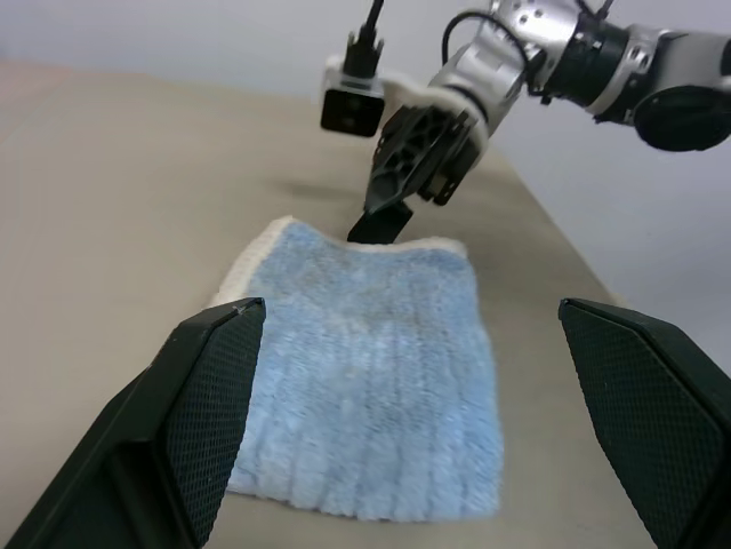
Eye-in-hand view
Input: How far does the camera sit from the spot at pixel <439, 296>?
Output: Approx. 239 mm
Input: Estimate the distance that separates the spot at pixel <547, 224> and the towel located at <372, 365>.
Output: Approx. 249 mm
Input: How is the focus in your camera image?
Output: The image is slightly soft, but the main things in it are still easy to make out.
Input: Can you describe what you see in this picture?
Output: Between my two dark gripper fingers, a light blue fluffy cloth with a white edge lies on a beige surface, and another robot arm's black gripper reaches the cloth's far edge.
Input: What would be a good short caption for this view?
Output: Robot arm at a blue cloth
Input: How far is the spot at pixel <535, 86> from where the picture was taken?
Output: Approx. 312 mm
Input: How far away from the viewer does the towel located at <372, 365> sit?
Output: Approx. 196 mm
